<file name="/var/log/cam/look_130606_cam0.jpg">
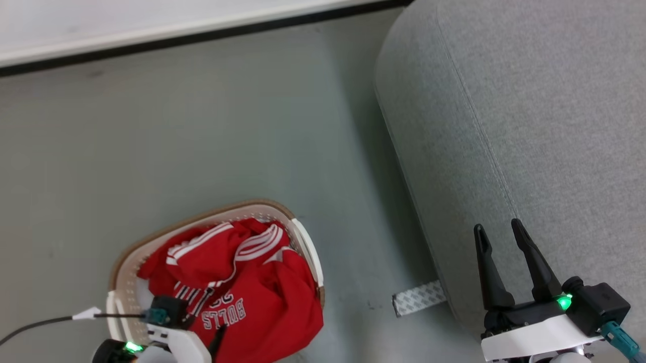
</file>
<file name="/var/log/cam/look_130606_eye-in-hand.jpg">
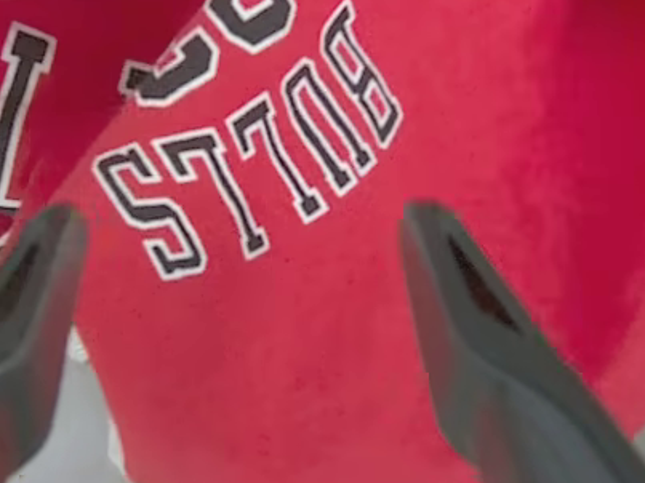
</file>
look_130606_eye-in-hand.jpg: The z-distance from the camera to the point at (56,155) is 193 millimeters.
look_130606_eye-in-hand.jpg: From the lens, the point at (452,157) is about 155 millimeters away.
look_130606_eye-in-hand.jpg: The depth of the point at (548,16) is 165 millimeters.
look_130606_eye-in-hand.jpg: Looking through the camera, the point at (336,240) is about 141 millimeters away.
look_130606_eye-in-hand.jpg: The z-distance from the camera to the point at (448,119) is 155 millimeters.
